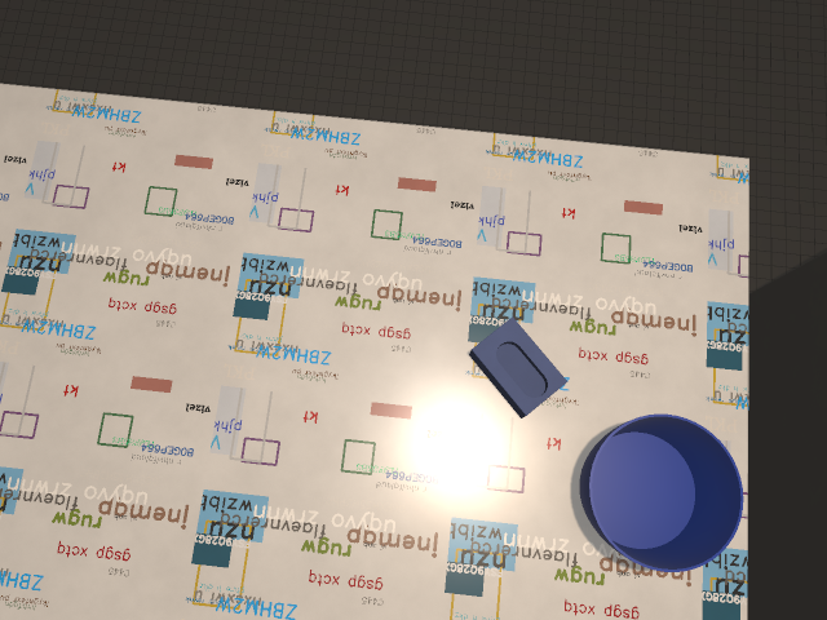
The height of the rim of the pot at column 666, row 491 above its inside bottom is 3.3 in.
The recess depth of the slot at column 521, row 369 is 0.5 in.
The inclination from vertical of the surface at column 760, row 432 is 0 deg.
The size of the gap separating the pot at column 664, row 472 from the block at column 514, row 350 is 2.5 in.
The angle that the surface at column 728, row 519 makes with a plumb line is 4 deg.
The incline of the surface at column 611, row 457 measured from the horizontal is 0 deg.
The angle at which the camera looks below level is 77 deg.
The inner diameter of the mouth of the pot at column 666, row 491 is 5.4 in.
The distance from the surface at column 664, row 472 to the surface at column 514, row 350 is 7.8 in.
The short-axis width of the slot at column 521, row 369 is 1.1 in.
